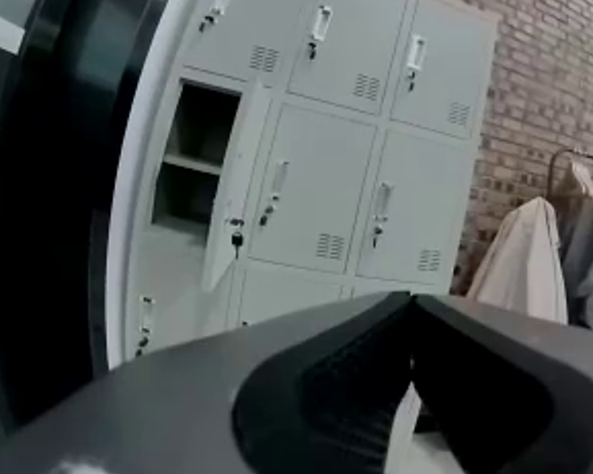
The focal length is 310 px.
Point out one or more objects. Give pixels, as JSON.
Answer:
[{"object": "door", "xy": [232, 224]}]

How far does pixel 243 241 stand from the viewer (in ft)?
2.76

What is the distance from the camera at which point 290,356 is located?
0.259 ft

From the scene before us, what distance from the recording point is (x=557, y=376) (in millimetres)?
51

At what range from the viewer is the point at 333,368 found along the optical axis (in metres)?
0.08

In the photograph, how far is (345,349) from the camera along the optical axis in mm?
84
